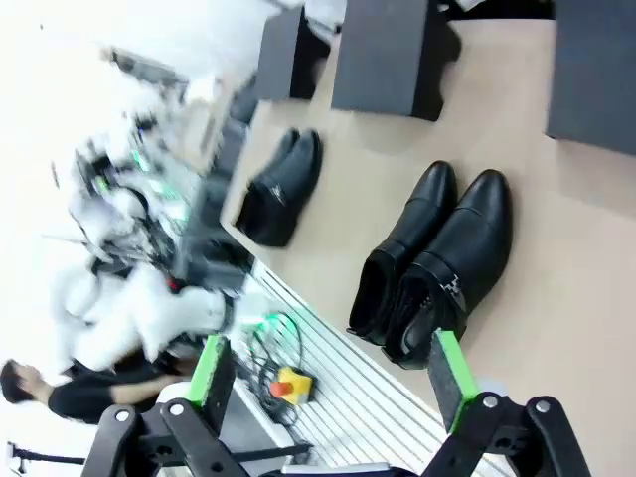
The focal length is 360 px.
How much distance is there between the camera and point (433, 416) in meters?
0.591

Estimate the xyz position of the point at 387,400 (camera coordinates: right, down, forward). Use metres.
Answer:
(0.140, 0.318, 0.684)

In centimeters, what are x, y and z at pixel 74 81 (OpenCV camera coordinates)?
(-303.0, -202.5, 341.3)

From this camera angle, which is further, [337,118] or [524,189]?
[337,118]

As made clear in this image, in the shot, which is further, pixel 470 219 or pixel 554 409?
pixel 470 219

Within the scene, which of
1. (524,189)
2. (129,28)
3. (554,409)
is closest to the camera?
(554,409)

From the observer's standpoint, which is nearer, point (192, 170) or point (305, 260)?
point (305, 260)

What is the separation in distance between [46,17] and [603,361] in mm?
4867

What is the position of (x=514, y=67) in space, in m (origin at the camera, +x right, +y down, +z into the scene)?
(0.287, -0.262, 0.431)

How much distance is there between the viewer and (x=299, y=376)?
847mm

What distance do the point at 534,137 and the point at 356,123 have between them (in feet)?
1.218

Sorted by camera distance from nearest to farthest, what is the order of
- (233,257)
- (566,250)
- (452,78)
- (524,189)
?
(566,250)
(524,189)
(452,78)
(233,257)

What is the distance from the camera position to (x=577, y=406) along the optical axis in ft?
0.987

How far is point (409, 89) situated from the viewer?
0.497 m

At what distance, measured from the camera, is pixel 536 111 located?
401 mm

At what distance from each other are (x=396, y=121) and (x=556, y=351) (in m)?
0.453

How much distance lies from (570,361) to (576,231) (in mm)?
150

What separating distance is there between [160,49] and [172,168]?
2.007 meters

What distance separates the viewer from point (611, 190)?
31.4cm

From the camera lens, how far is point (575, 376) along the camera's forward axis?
0.313 metres

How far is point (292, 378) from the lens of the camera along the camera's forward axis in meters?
0.836

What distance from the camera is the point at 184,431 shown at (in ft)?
0.280

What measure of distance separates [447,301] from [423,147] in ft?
0.898
